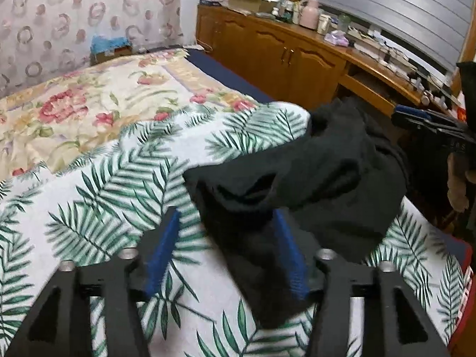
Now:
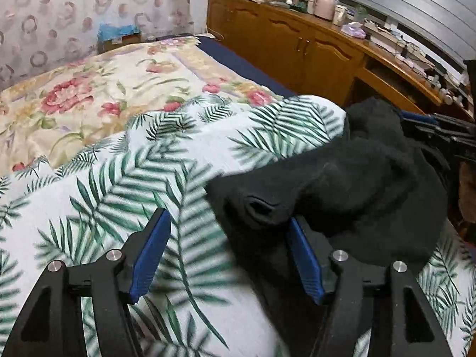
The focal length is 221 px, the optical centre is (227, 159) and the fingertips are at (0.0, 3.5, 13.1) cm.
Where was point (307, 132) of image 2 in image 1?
[272, 134]
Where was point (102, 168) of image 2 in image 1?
[102, 163]
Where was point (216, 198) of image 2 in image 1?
[191, 183]
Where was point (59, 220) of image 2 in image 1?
[67, 204]
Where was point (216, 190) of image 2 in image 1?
[191, 178]
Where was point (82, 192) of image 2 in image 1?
[86, 182]
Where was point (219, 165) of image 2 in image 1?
[196, 160]
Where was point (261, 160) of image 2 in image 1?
[230, 155]
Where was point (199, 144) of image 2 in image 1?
[180, 144]
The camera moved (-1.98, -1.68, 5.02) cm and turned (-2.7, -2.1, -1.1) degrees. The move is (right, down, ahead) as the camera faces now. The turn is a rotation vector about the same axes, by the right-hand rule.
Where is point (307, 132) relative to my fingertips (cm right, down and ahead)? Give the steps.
In image 1: (272, 134)
Lens distortion: too large to triangulate
Depth by eye ≈ 24.5 cm
Right of the camera ≈ 9.4 cm
Down from the camera ≈ -3.1 cm
From the fingertips = (right, down, depth) - fingertips = (9.4, -3.1, 24.5) - (0.0, 3.5, 13.1) = (9.4, -6.6, 11.4) cm
Would closing now pinch that exact spot? no
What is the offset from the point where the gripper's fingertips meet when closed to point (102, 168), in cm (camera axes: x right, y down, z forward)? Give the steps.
In image 1: (102, 163)
Lens distortion: large, but it has little effect on this depth
Without the rotation = (102, 163) rotated by (2.7, 2.1, 1.1) degrees = (112, 150)
Parallax in y = 150 - 168 = -18 px
Pixels from centre = 150 - 159 = -9 px
Depth = (focal length * move down - pixels from centre * move ahead) / parallax = (221 * (-1.68) - (-9) * 5.02) / (-18) = (-371.28 - (-45.18)) / (-18) = -326.1 / (-18) = 18.1 cm
Right of the camera ≈ -11.5 cm
Down from the camera ≈ 0.8 cm
From the fingertips = (right, down, depth) - fingertips = (-11.5, 0.8, 18.1) - (0.0, 3.5, 13.1) = (-11.5, -2.7, 5.0) cm
Would closing now pinch that exact spot? no
